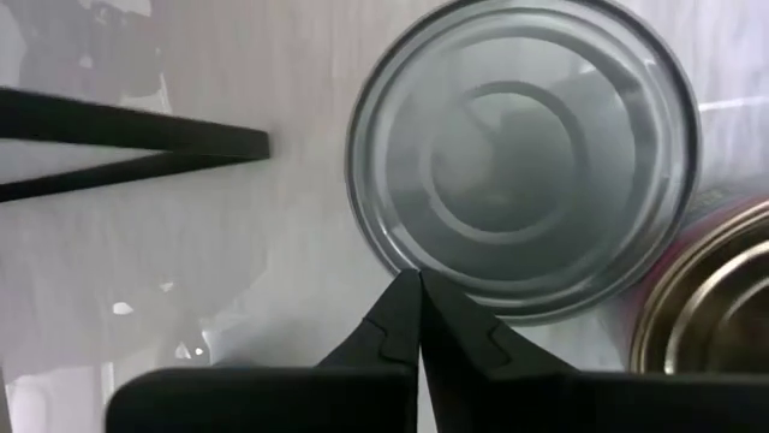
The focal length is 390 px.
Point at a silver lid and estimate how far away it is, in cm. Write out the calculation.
Location: (524, 154)
Opposite edges: (369, 80), (680, 215)
Apparent size = sqrt((680 - 369)^2 + (215 - 80)^2) = 339 px
Real size ≈ 10.6 cm
Depth = focal length * real size / apparent size = 390 * 10.6 / 339 = 12.2 cm
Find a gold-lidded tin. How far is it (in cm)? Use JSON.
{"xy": [703, 294], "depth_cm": 10.6}
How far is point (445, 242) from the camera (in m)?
0.139
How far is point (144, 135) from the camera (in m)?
0.106
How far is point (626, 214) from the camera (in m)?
0.119
